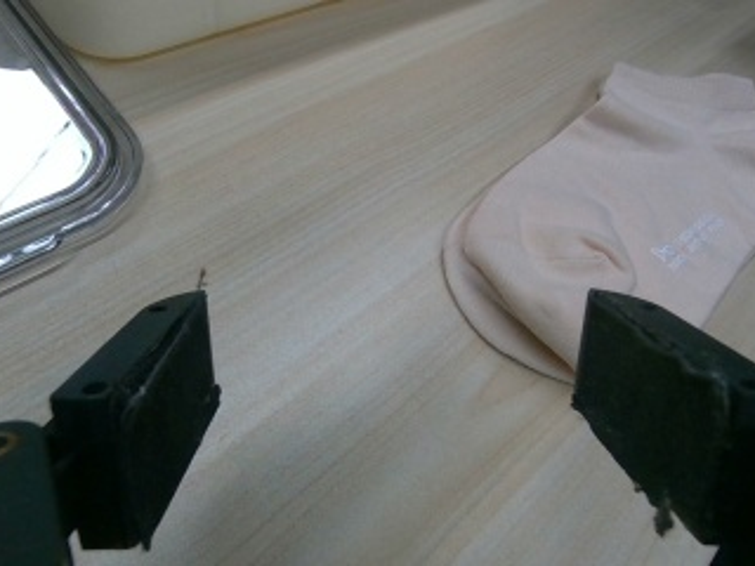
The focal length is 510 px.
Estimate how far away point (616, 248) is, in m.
0.19
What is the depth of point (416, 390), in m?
0.14
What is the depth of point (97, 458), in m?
0.06
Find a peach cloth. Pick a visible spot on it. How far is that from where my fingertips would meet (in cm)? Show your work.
Where the fingertips would meet: pixel (400, 317), depth ≈ 11.4 cm
Peach cloth: pixel (635, 211), depth ≈ 20.1 cm
Forward = object depth − fingertip depth = 20.1 − 11.4 = 8.7 cm
Right of the fingertips ≈ 10.0 cm
Down from the fingertips ≈ -3.6 cm
Straight-line distance = √(forward² + right² + down²) = √(8.7² + 10.0² + (-3.6)²) = 13.7 cm
